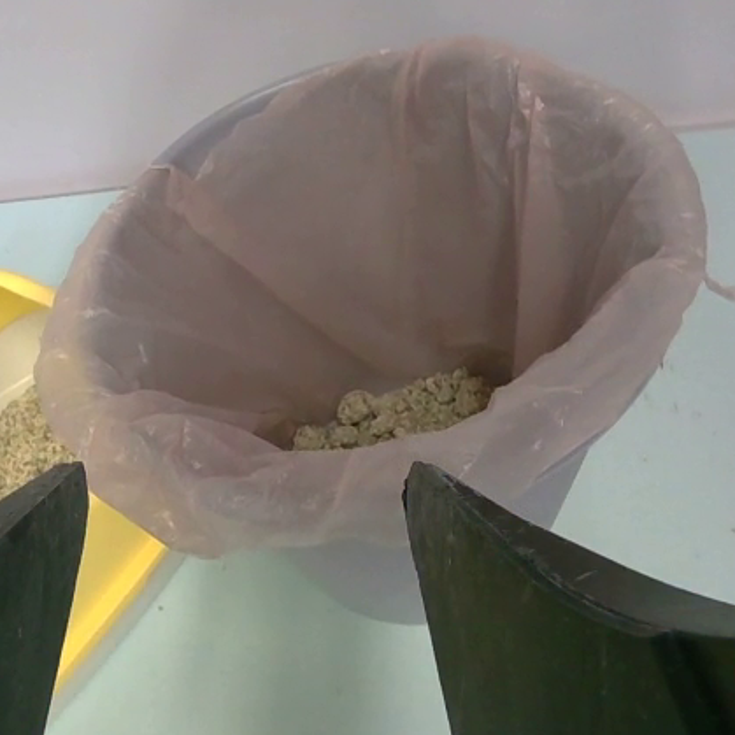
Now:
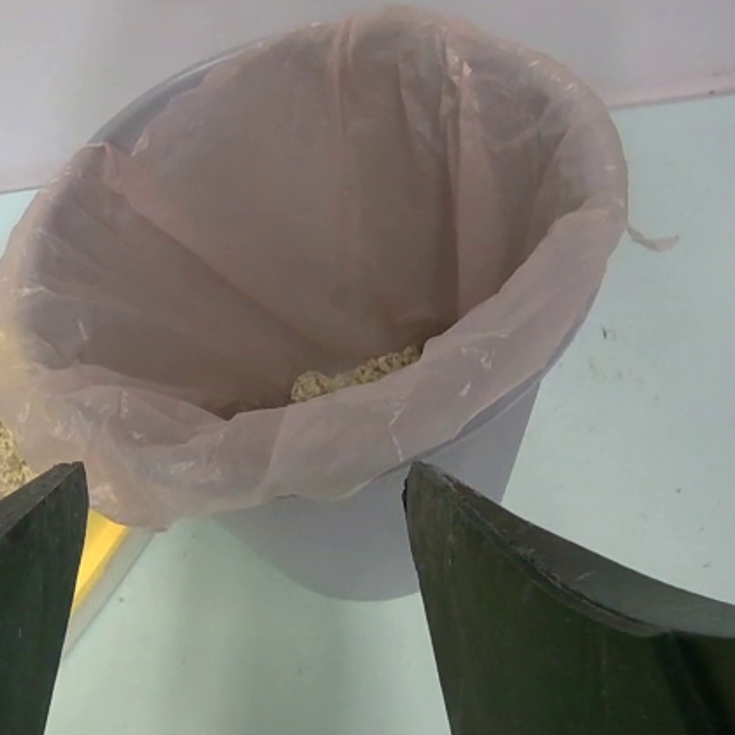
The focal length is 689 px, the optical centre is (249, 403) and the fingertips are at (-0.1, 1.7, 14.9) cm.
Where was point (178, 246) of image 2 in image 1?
[235, 266]
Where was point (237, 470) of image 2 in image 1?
[300, 509]
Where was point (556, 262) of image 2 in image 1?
[630, 314]
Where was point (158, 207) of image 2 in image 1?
[219, 229]
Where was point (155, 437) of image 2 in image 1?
[215, 468]
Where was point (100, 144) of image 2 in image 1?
[165, 166]
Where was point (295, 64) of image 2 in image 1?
[361, 90]
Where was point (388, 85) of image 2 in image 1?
[455, 114]
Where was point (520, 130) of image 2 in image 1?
[591, 168]
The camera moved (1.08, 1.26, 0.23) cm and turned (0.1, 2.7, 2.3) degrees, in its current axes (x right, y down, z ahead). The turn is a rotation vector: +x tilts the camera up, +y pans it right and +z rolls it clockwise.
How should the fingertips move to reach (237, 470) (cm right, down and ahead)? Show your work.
Match in image 1: (300, 509)
Lens distortion: small
Without the rotation = (300, 509) rotated by (-0.1, -2.7, -2.3) degrees = (272, 508)
Disparity in y = 508 - 470 = 38 px
Pixels from centre = 508 - 403 = 105 px
Depth = (focal length * move down - pixels from centre * move ahead) / disparity = (689 * 1.26 - 105 * 0.23) / 38 = (868.14 - 24.15) / 38 = 843.99 / 38 = 22.2 cm
Right of the camera = (x - centre x) * depth / focal length = (237 - 249) * 22.2 / 689 = -0.4 cm
Down from the camera = (y - centre y) * depth / focal length = (470 - 403) * 22.2 / 689 = 2.2 cm
Offset = (right, down, depth) - fingertips = (-0.4, 2.2, 22.2) - (-0.1, 1.7, 14.9) = (-0.3, 0.5, 7.3) cm
Between the fingers? no
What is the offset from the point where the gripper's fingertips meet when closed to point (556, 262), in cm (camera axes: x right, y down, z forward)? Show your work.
Match in image 1: (630, 314)
Lens distortion: small
Without the rotation = (630, 314) rotated by (-0.1, -2.7, -2.3) degrees = (585, 303)
Disparity in y = 303 - 262 = 41 px
Pixels from centre = 303 - 403 = -100 px
Depth = (focal length * move down - pixels from centre * move ahead) / disparity = (689 * 1.26 - (-100) * 0.23) / 41 = (868.14 - (-23)) / 41 = 891.14 / 41 = 21.7 cm
Right of the camera = (x - centre x) * depth / focal length = (556 - 249) * 21.7 / 689 = 9.7 cm
Down from the camera = (y - centre y) * depth / focal length = (262 - 403) * 21.7 / 689 = -4.4 cm
Offset = (right, down, depth) - fingertips = (9.7, -4.4, 21.7) - (-0.1, 1.7, 14.9) = (9.8, -6.1, 6.8) cm
Between the fingers? no
